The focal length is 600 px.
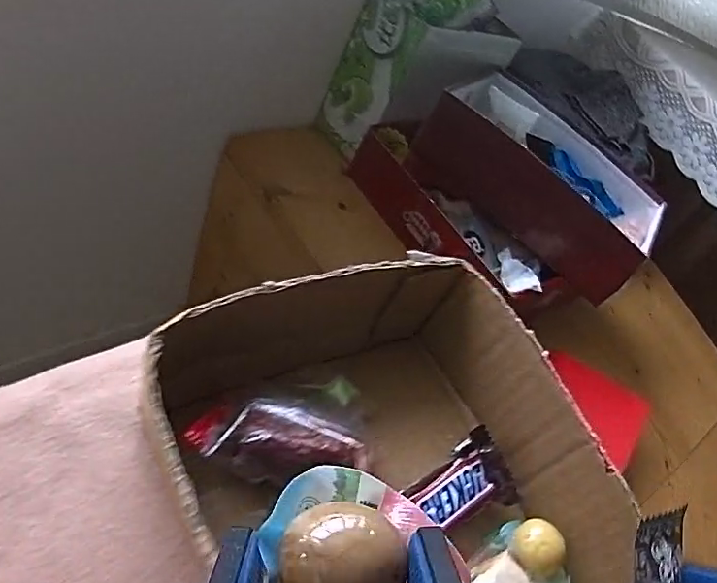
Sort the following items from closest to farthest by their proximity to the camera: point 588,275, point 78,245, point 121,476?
1. point 121,476
2. point 588,275
3. point 78,245

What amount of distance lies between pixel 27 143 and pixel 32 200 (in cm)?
9.1

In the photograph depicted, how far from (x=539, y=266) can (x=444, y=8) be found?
34.5 cm

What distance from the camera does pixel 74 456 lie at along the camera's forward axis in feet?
0.734

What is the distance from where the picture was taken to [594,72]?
37.33 inches

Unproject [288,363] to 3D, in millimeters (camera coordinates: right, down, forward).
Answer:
(-33, 34, 279)

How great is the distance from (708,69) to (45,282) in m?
1.330

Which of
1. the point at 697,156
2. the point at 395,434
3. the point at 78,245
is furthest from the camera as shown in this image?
the point at 697,156

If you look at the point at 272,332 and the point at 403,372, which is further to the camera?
the point at 403,372

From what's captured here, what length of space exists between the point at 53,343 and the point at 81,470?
78.0cm

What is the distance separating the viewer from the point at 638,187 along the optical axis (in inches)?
30.27

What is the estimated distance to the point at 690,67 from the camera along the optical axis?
3.156 feet

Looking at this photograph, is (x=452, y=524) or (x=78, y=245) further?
(x=78, y=245)

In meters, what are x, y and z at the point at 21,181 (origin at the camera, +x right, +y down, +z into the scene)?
(-0.399, -0.147, 0.631)

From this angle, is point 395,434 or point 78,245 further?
point 78,245

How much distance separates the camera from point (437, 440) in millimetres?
289

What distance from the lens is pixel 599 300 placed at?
70.1cm

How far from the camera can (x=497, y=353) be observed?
0.288 metres

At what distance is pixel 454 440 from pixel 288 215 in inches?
19.46

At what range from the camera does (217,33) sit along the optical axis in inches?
25.51

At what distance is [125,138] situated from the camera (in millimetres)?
689

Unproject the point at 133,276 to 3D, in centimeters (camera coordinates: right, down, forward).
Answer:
(-35.5, -3.1, 90.4)

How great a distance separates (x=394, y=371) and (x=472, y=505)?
8.5 centimetres
